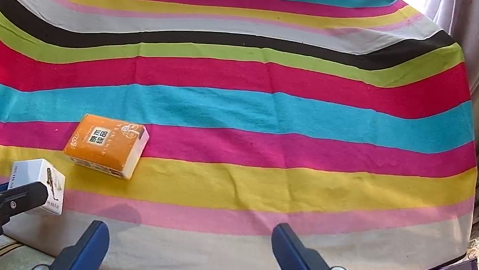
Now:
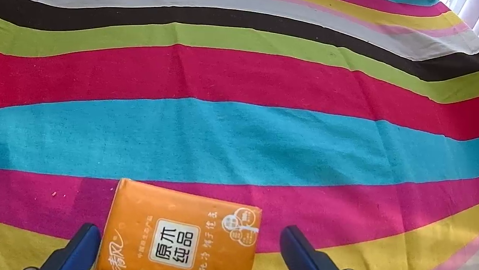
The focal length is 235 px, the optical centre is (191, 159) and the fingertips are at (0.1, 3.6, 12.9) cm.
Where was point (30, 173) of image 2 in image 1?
[45, 122]
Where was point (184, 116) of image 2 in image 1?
[128, 92]
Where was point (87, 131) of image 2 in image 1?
[78, 101]
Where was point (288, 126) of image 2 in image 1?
[188, 96]
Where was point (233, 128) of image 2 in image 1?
[153, 97]
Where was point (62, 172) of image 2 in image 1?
[62, 120]
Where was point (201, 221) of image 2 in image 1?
[112, 127]
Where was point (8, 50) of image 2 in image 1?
[38, 57]
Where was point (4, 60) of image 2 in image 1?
[35, 63]
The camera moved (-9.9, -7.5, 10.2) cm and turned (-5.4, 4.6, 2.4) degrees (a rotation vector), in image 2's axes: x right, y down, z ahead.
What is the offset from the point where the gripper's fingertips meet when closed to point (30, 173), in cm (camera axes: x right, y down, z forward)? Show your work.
Same point in image 1: (45, 122)
Lens distortion: too large to triangulate
Estimated depth ~ 14.2 cm
Right of the camera ~ -11.8 cm
Down from the camera ~ 1.0 cm
From the fingertips = (right, down, depth) - fingertips = (-11.8, 1.0, 14.2) - (0.1, 3.6, 12.9) = (-11.9, -2.6, 1.3) cm
Would closing now pinch that exact spot? no
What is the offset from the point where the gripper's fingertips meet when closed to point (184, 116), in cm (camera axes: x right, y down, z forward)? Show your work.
Same point in image 1: (128, 92)
Lens distortion: small
Corrected for the turn = (128, 92) rotated by (5.4, -4.6, -2.4) degrees = (101, 68)
Disparity in x = 101 - 184 = -83 px
Pixels from centre = 101 - 191 = -90 px
Depth = (focal length * move right - pixels from centre * move ahead) / disparity = (235 * (-9.9) - (-90) * 10.2) / (-83) = (-2326.5 - (-918)) / (-83) = -1408.5 / (-83) = 17.0 cm
Right of the camera = (x - centre x) * depth / focal length = (184 - 191) * 17.0 / 235 = -0.5 cm
Down from the camera = (y - centre y) * depth / focal length = (116 - 159) * 17.0 / 235 = -3.1 cm
From the fingertips = (right, down, depth) - fingertips = (-0.5, -3.1, 17.0) - (0.1, 3.6, 12.9) = (-0.6, -6.7, 4.1) cm
Would closing now pinch that exact spot? no
